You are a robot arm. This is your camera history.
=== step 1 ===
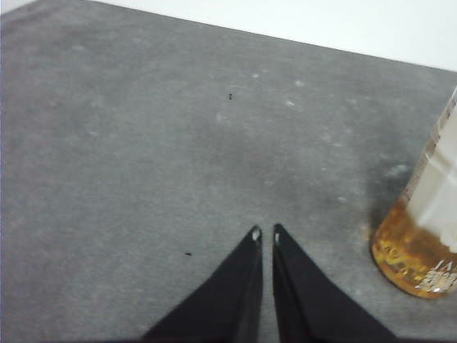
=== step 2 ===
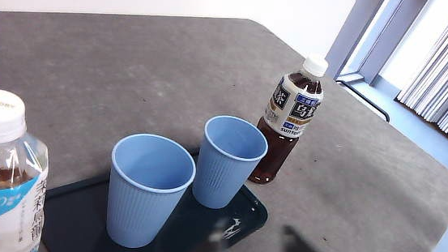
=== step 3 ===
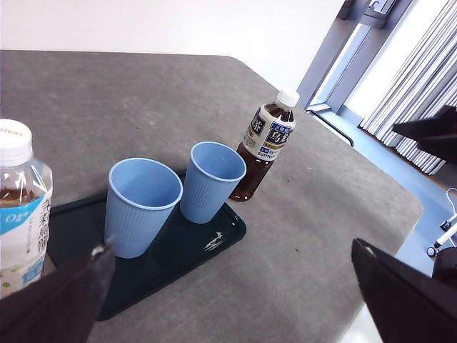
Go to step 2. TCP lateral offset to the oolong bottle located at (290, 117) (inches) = right 1.9
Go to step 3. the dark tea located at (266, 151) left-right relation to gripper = right
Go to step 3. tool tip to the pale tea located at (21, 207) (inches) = 6.9
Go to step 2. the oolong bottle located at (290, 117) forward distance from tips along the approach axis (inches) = 15.3
